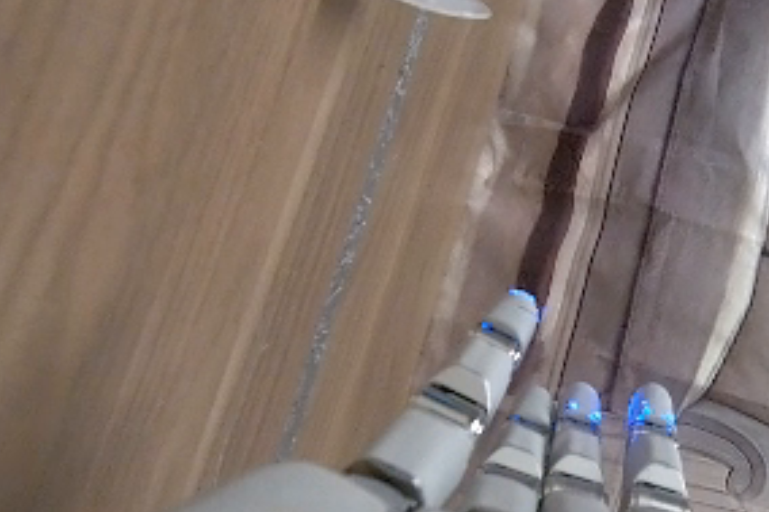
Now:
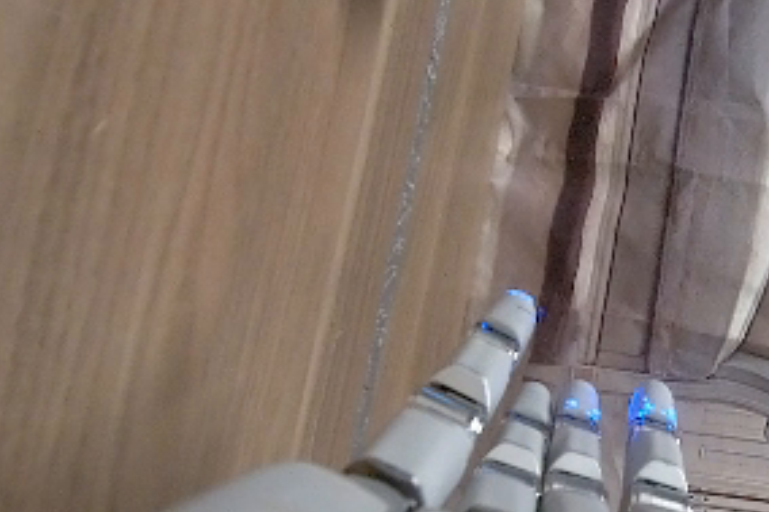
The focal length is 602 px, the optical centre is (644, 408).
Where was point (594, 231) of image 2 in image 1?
[567, 263]
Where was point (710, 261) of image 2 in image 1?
[681, 305]
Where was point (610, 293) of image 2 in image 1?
[578, 328]
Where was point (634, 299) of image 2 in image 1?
[602, 336]
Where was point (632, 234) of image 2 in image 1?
[605, 270]
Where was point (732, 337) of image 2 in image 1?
[699, 383]
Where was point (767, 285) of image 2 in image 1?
[737, 335]
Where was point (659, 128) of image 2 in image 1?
[641, 169]
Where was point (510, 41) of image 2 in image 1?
[498, 67]
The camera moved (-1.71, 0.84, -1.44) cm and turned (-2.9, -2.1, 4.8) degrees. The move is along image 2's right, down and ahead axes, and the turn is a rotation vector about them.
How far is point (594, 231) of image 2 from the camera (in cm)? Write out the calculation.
Match in image 1: (567, 263)
Lens distortion: small, but non-square pixels can throw off triangulation
Depth ≈ 62.1 cm
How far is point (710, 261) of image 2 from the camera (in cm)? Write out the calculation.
Match in image 1: (681, 305)
Lens distortion: small, but non-square pixels can throw off triangulation
Depth ≈ 61.2 cm
